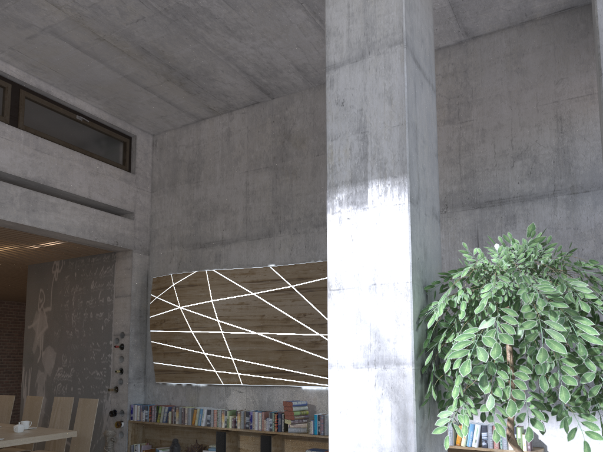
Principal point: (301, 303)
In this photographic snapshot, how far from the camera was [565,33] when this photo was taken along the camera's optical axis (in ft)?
17.0

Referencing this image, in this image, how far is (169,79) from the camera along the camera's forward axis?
6443 mm

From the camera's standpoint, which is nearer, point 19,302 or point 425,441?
point 425,441

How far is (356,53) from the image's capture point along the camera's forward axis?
244 centimetres

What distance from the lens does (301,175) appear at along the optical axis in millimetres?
6589

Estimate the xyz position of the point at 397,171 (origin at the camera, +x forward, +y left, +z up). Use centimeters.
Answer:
(228, -43, 58)

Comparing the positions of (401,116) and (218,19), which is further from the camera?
(218,19)

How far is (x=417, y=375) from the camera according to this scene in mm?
2203

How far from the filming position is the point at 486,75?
5533mm

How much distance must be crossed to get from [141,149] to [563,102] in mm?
5703

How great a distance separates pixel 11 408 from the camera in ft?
22.4

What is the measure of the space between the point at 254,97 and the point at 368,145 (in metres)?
5.03

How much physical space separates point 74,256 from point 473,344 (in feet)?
24.4

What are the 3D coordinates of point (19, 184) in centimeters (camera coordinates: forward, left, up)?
(639, 348, 148)

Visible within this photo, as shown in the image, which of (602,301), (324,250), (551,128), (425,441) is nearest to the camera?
(602,301)

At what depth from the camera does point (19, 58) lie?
5982mm

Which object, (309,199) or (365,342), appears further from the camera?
(309,199)

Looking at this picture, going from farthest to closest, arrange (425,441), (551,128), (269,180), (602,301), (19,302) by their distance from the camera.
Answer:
1. (19,302)
2. (269,180)
3. (551,128)
4. (425,441)
5. (602,301)

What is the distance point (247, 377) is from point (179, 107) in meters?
3.84

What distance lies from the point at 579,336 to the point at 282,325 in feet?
15.0

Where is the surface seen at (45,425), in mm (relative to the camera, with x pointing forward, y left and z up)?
(8182, 4063, -1925)

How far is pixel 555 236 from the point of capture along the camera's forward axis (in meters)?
5.05

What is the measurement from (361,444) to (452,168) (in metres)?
4.20
